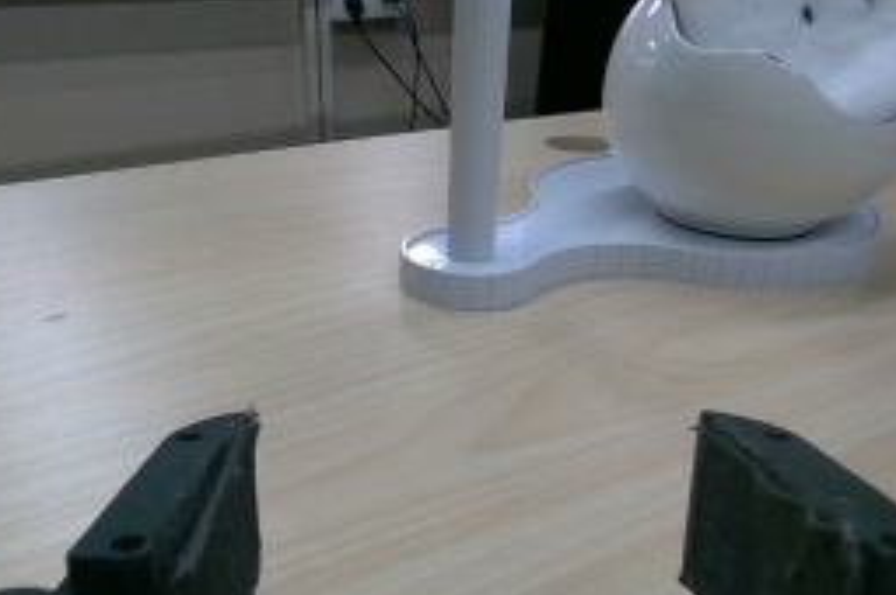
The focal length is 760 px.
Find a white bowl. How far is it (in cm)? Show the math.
Location: (743, 155)
Opposite edges: (606, 80), (873, 195)
Size in pixels = √((873 − 606)² + (195 − 80)²) = 291 px
Physical size ≈ 11.9 cm
Depth = focal length × physical size ÷ size in pixels = 760 × 11.9 ÷ 291 = 31.1 cm
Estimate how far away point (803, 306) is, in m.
0.307
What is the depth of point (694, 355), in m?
0.270
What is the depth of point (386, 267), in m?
0.333
